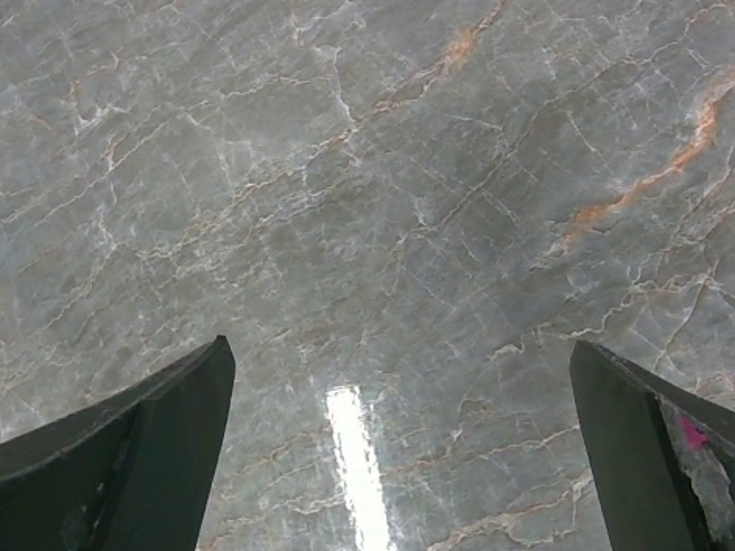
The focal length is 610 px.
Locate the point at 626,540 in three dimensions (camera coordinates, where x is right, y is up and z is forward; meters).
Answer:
(0.049, -0.051, 0.112)

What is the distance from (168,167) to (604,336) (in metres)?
0.233

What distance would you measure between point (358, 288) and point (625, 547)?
0.616 feet

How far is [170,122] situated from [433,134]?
14.4 cm

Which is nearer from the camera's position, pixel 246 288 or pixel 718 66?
pixel 718 66

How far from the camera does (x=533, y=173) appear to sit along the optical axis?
10.43 inches

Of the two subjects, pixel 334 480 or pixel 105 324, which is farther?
pixel 105 324

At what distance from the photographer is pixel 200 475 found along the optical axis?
0.426 feet

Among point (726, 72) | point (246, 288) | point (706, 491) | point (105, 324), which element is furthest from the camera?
point (105, 324)

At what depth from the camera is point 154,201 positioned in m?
0.327

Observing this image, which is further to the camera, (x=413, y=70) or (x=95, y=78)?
(x=95, y=78)

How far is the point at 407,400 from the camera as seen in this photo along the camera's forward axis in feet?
0.901

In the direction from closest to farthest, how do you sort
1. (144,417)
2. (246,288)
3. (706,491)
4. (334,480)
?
(706,491)
(144,417)
(334,480)
(246,288)

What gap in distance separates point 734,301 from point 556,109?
4.32 inches

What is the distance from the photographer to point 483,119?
0.274m

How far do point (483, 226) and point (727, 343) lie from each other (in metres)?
0.111

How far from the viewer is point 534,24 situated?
10.64 inches

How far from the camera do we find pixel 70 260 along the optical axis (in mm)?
341

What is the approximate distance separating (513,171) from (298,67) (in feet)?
0.400

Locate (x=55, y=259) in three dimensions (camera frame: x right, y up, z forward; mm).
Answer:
(-171, 9, 344)

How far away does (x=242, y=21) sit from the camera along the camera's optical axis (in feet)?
1.049

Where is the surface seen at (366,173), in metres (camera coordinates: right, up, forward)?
(0.000, 0.049, 0.290)

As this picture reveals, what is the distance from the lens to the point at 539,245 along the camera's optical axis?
262mm
